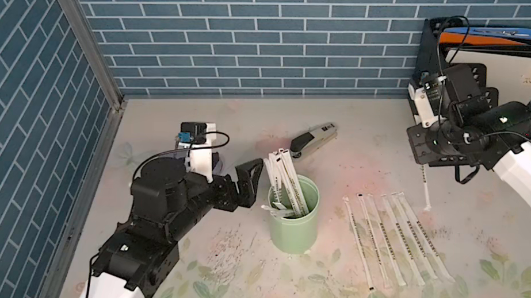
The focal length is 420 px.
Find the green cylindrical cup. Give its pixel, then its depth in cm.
(297, 234), 87.4 cm
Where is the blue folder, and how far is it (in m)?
(524, 36), 0.971 m
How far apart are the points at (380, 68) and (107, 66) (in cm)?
76.3
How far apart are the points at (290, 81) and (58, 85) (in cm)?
59.0
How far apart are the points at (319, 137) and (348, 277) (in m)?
0.365
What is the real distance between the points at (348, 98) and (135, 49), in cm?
61.6
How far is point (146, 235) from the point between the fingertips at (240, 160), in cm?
22.4
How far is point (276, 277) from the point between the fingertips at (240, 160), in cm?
30.9
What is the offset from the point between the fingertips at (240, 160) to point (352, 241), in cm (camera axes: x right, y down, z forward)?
22.2, 19.6, 21.1
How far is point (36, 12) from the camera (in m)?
0.912
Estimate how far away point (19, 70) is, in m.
0.847
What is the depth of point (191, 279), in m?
0.897
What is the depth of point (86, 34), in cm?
107.3
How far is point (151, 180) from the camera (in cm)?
53.7
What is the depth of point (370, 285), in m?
0.887
